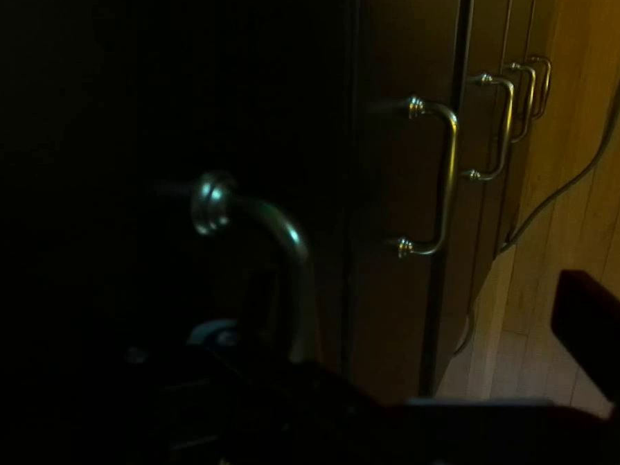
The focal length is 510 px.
Query: Camera-wise, point (503,62) or point (410,272), which is closer?
(A) point (410,272)
(B) point (503,62)
Result: A
Query: Tell me how far into the scene point (374,109) sits, measured from the camera.
(A) 0.13 m
(B) 0.28 m
(C) 0.19 m
(D) 0.41 m
Result: B
Query: Distance, point (566,142) to point (438,351)?
(A) 0.42 m
(B) 0.75 m
Result: B
Query: How far does point (503,62) sit from point (410,272)?
(A) 0.33 m
(B) 0.19 m
Result: A
